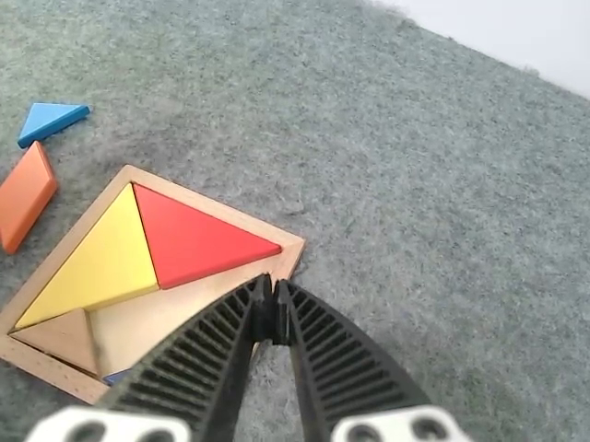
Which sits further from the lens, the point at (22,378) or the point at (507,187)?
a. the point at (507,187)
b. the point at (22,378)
a
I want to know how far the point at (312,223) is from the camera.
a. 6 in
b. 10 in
b
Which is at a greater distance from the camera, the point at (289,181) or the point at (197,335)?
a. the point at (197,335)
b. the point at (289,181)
b
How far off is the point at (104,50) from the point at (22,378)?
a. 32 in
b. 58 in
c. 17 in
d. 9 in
d
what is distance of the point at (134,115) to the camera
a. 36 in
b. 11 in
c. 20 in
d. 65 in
b
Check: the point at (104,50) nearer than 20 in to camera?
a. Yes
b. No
a
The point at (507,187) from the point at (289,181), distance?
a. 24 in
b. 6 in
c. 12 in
b
